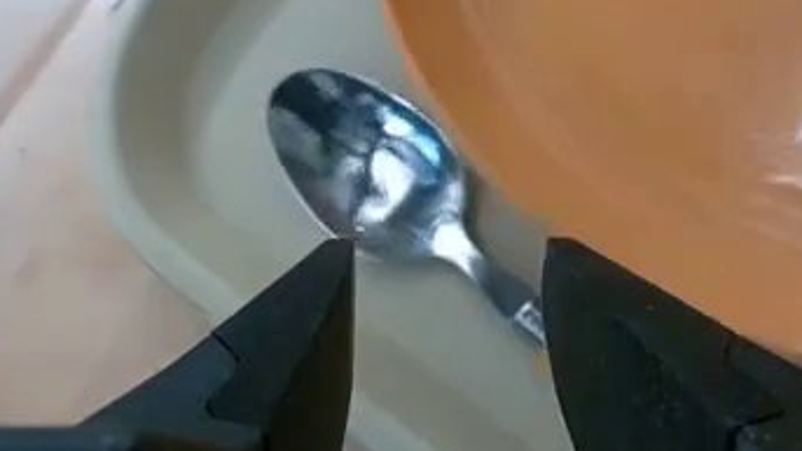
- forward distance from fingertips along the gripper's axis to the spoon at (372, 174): 0.095 m
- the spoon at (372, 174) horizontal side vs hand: Left
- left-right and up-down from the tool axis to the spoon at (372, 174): Left 0.015 m, down 0.023 m
